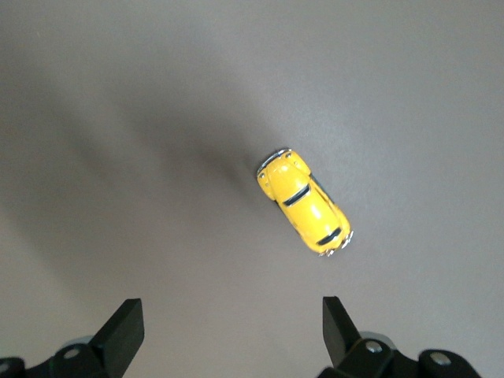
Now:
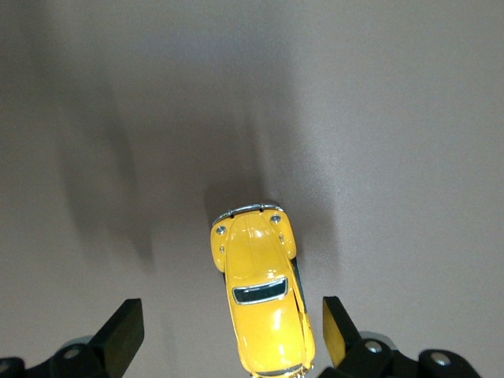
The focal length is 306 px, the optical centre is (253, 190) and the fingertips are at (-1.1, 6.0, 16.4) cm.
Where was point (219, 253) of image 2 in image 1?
[267, 188]
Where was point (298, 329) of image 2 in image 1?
[328, 209]
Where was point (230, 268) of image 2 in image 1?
[276, 192]
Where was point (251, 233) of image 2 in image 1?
[279, 170]
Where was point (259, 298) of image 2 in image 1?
[296, 199]
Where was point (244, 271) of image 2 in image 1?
[284, 190]
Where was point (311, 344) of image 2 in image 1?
[341, 216]
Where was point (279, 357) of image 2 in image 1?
[324, 227]
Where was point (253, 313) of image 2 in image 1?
[297, 208]
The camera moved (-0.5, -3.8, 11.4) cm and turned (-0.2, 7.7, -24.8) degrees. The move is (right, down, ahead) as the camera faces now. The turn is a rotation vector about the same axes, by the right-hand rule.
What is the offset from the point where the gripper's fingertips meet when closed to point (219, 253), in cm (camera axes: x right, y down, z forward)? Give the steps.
In image 1: (267, 188)
Lens distortion: small
Without the rotation = (267, 188) rotated by (0.2, -7.7, 24.8) degrees = (227, 184)
Parallax in y = 184 − 253 = -69 px
Pixels from centre = 184 − 190 = -6 px
Depth = (focal length × move down − pixels from centre × move ahead) / parallax = (306 × (-3.8) − (-6) × 11.4) / (-69) = (-1162.8 − (-68.4)) / (-69) = -1094.4 / (-69) = 15.9 cm
Right of the camera = (x − centre x) × depth / focal length = (219 − 253) × 15.9 / 306 = -1.8 cm
Down from the camera = (y − centre y) × depth / focal length = (253 − 190) × 15.9 / 306 = 3.3 cm
Offset = (right, down, depth) − fingertips = (-1.8, 3.3, 15.9) − (-1.1, 6.0, 16.4) = (-0.7, -2.7, -0.5) cm
If I closed now, would that point be between the fingertips? no
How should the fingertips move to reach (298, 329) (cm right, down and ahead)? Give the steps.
In image 1: (328, 209)
Lens distortion: small
Without the rotation = (328, 209) rotated by (0.2, -7.7, 24.8) degrees = (273, 228)
Parallax in y = 228 − 329 = -101 px
Pixels from centre = 228 − 190 = 38 px
Depth = (focal length × move down − pixels from centre × move ahead) / parallax = (306 × (-3.8) − 38 × 11.4) / (-101) = (-1162.8 − 433.2) / (-101) = -1596 / (-101) = 15.8 cm
Right of the camera = (x − centre x) × depth / focal length = (298 − 253) × 15.8 / 306 = 2.3 cm
Down from the camera = (y − centre y) × depth / focal length = (329 − 190) × 15.8 / 306 = 7.2 cm
Offset = (right, down, depth) − fingertips = (2.3, 7.2, 15.8) − (-1.1, 6.0, 16.4) = (3.4, 1.2, -0.6) cm
If I closed now, would that point be between the fingertips? maybe
